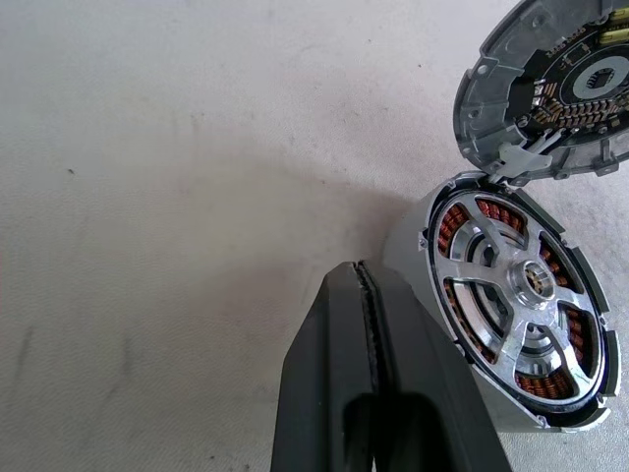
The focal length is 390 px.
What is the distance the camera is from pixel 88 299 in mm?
98

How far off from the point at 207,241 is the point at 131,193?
0.027 metres

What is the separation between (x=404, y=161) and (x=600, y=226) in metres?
0.141

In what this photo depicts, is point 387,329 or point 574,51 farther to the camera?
point 574,51

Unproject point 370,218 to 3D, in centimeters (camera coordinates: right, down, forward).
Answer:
(2.0, -0.7, 15.3)

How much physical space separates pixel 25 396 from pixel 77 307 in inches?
0.86

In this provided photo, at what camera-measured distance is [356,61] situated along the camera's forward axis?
20.1 centimetres

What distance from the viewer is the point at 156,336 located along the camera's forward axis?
0.329ft

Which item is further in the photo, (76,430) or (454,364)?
(76,430)

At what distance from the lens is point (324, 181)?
0.153 metres

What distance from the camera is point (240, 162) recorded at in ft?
0.459

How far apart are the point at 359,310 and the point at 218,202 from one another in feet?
0.245

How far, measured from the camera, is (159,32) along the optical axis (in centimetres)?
15.4

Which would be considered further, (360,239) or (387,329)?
(360,239)

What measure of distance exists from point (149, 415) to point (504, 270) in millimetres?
112

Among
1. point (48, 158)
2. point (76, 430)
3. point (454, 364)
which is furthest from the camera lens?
point (48, 158)

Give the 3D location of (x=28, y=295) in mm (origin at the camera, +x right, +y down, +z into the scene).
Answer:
(-71, 14, 93)

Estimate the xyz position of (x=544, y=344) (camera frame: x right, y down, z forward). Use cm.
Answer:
(7.2, 3.4, 12.2)

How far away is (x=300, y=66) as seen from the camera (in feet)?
0.591

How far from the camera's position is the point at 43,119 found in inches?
4.60

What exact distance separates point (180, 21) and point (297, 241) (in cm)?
11.0

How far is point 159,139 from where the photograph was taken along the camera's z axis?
0.131 metres

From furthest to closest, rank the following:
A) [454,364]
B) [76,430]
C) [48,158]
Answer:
[48,158] > [76,430] > [454,364]
